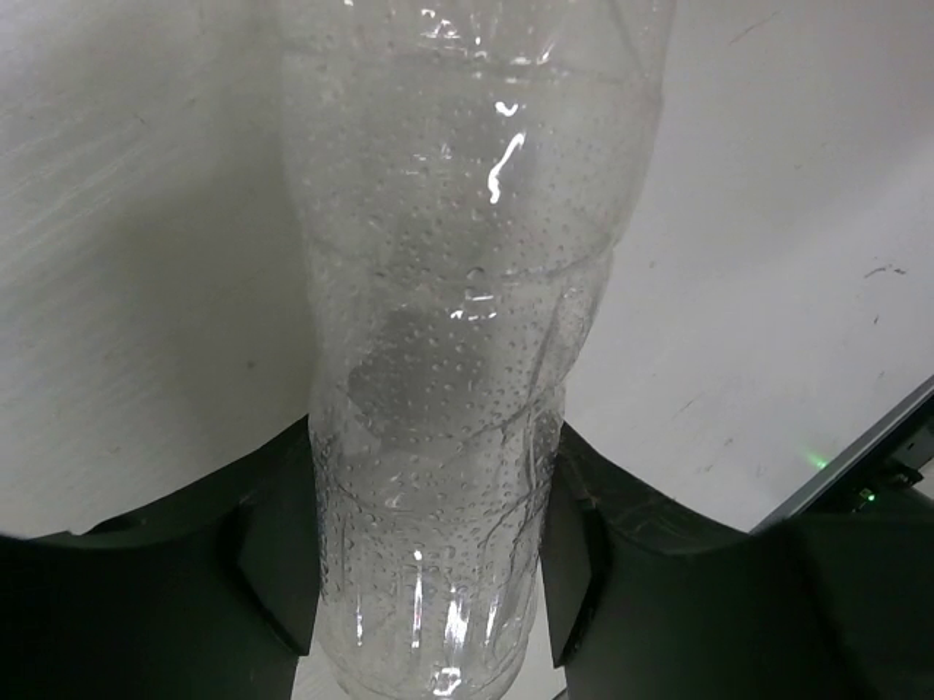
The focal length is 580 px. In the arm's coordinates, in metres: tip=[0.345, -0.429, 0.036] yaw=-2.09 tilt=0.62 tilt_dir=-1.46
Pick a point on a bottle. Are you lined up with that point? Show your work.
Bottle: pixel (469, 139)
Going straight down, the gripper lands at: (435, 419)
Offset right in the image ≈ 0.009 m
Offset up in the image ≈ 0.069 m
Image right, in the arm's axes = (cos(yaw), sin(yaw)) = (cos(-2.09), sin(-2.09)) = (-0.496, -0.868)
Image up, in the arm's axes = (-sin(yaw), cos(yaw)) = (0.868, -0.496)
Move = offset right × image right + offset up × image up = 0.009 × (-0.496, -0.868) + 0.069 × (0.868, -0.496) = (0.055, -0.042) m
Target = tip + move = (0.345, -0.429) + (0.055, -0.042) = (0.400, -0.471) m
Distance to move = √(0.055² + (-0.042)²) = 0.069 m
Lined up (within 0.02 m)? 0.069 ≥ 0.02, so no
